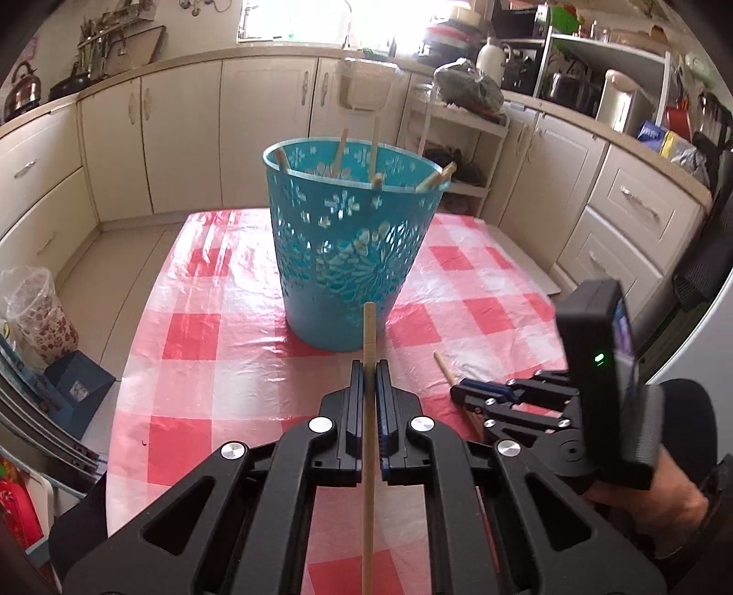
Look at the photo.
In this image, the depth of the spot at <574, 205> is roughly 0.662 meters.
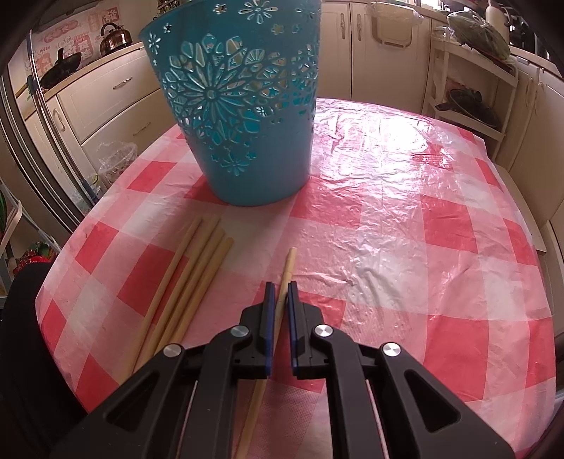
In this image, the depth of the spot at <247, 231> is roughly 0.163 meters.
